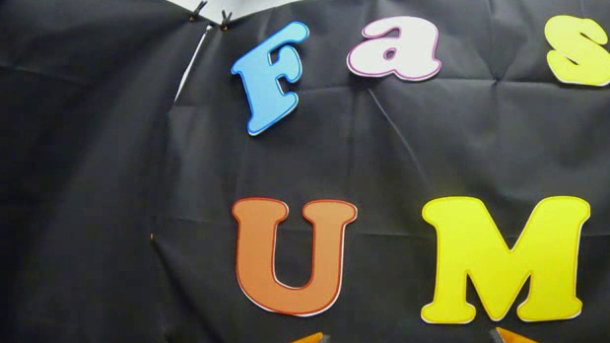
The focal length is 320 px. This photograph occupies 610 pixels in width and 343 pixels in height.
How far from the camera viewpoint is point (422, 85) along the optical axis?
595 mm

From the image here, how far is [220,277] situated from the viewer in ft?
2.438

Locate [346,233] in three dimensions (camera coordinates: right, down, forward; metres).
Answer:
(0.083, 0.144, 0.631)

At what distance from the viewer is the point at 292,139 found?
2.383 feet

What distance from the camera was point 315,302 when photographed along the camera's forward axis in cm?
63.6

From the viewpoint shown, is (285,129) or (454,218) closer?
(454,218)

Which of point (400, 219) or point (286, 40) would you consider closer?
point (400, 219)

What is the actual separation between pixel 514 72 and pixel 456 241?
421 mm

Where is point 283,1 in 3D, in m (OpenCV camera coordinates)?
(-0.124, -0.611, 0.873)

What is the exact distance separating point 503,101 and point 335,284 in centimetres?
55.6

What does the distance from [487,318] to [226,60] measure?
1.019m

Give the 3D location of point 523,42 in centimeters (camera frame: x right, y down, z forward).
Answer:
(43.8, -34.5, 50.5)

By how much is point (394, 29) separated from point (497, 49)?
24.5cm

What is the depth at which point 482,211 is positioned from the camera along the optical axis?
0.498m

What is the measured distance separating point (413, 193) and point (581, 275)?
0.395m

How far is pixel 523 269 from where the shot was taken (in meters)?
0.442

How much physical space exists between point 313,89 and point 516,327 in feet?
2.449

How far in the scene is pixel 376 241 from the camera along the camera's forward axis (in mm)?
596

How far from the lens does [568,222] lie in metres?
0.409

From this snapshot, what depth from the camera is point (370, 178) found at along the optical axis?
0.623 m
